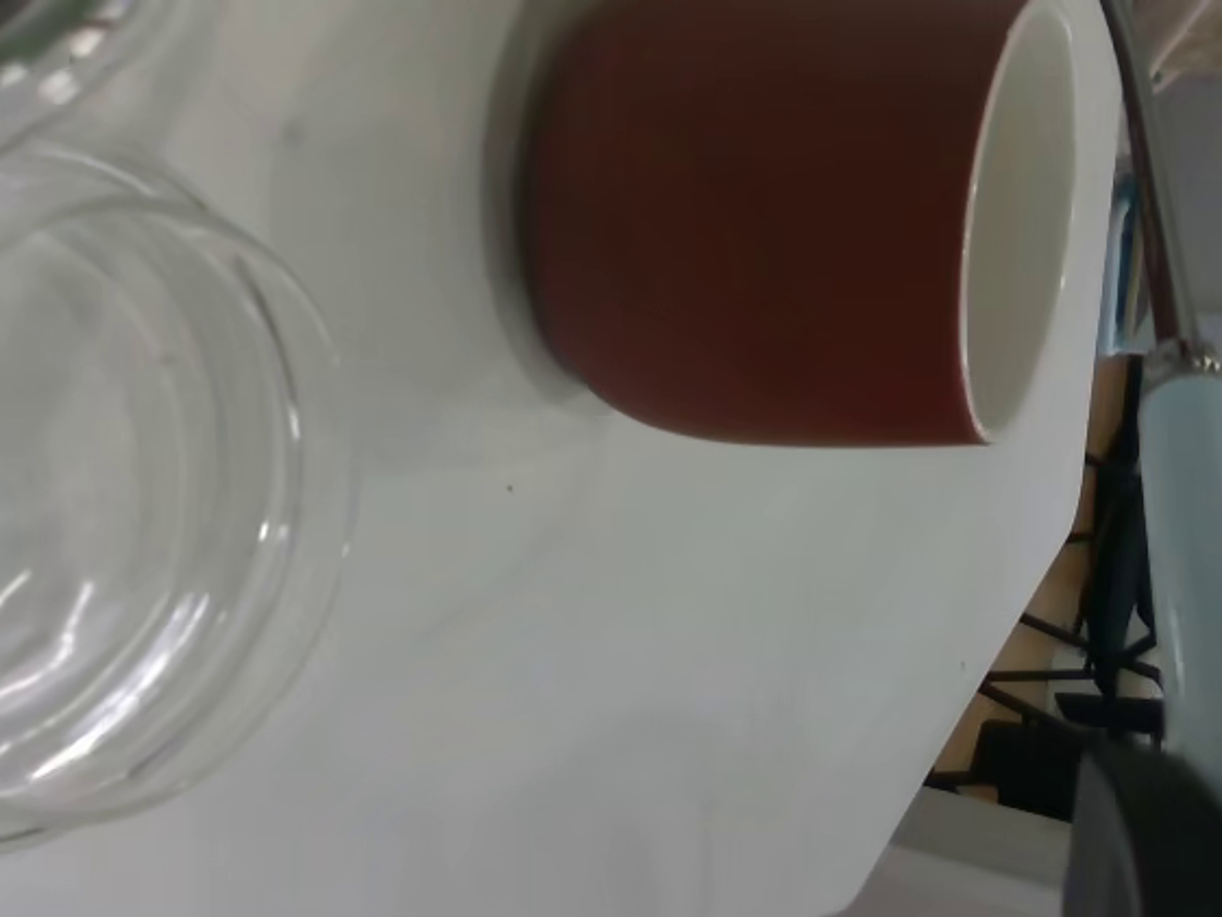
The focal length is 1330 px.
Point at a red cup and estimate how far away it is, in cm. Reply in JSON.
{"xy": [796, 205], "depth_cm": 22.1}
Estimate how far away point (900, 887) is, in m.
2.110
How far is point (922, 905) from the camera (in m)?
2.087
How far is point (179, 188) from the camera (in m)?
0.183
